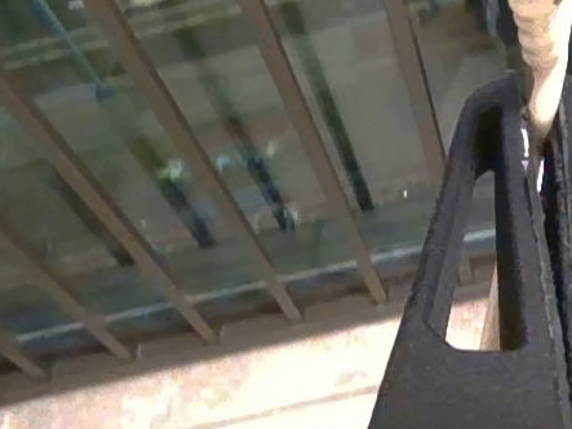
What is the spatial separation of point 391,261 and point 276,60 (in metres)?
0.444

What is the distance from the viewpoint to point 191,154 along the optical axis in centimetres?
96.2

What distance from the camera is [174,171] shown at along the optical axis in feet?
3.322

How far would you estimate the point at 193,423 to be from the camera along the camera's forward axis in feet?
4.324

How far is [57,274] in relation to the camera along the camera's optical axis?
45.77 inches

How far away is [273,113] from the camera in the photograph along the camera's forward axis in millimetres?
938

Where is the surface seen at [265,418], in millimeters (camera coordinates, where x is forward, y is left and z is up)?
(1325, 25, -303)

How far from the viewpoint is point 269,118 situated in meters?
0.943

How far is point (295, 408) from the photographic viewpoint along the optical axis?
1.305 metres

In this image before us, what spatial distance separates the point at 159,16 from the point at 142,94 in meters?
0.108

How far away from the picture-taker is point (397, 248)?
1.178 meters

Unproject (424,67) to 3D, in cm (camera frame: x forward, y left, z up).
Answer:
(88.4, -14.7, 15.7)

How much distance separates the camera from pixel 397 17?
0.812 metres

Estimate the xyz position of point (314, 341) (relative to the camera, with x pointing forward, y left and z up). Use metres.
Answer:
(1.313, -0.047, -0.191)
